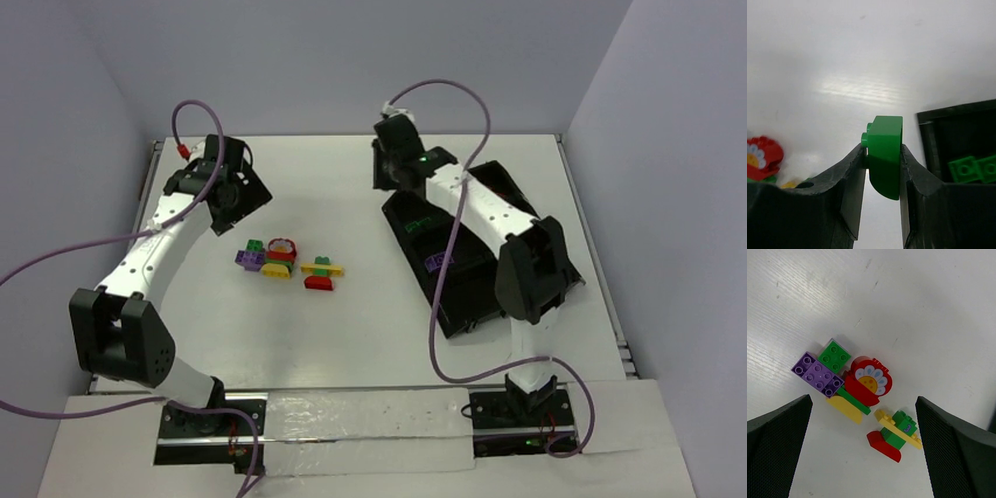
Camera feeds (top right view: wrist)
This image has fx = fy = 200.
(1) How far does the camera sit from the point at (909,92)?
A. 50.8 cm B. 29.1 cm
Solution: B
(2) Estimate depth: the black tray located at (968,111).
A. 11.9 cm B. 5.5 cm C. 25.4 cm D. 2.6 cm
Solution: C
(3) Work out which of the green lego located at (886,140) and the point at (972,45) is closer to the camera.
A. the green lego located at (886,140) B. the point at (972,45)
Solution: A
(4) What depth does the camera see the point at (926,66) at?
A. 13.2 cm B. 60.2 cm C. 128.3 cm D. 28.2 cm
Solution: D
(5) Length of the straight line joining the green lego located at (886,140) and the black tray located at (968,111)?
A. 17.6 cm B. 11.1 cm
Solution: A
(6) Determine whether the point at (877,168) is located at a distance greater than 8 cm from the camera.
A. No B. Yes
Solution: B
